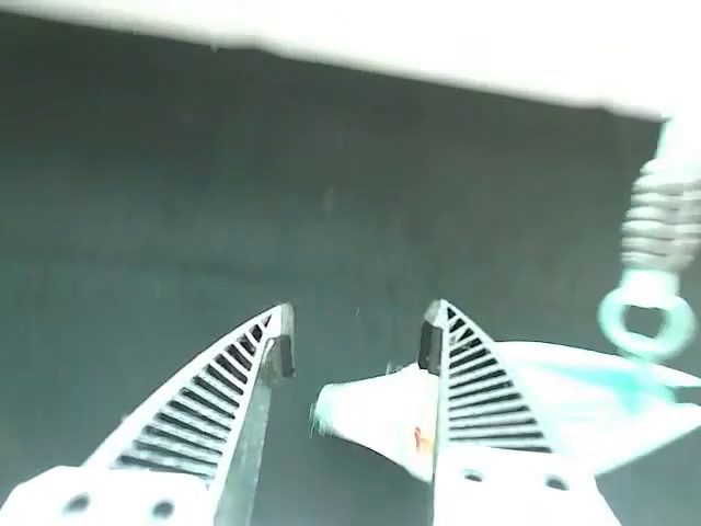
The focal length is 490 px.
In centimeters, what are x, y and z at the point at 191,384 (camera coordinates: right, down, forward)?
(-3.3, 2.5, 10.3)

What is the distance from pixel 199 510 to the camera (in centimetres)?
7.4

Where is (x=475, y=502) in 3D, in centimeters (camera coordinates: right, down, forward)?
(1.9, 3.7, 7.6)

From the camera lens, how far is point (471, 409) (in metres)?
0.100

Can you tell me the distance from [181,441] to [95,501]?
2.2 centimetres

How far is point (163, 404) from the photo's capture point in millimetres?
97

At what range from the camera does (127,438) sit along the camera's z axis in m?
0.088

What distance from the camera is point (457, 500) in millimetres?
76

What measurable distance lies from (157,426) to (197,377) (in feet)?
0.055

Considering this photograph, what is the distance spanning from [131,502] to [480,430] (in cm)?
6.1

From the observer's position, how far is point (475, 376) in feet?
0.361

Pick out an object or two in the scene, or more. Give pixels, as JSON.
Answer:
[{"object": "pouch", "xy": [570, 400]}]

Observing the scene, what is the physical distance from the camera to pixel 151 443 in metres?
0.089

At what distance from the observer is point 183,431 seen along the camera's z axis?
93 mm
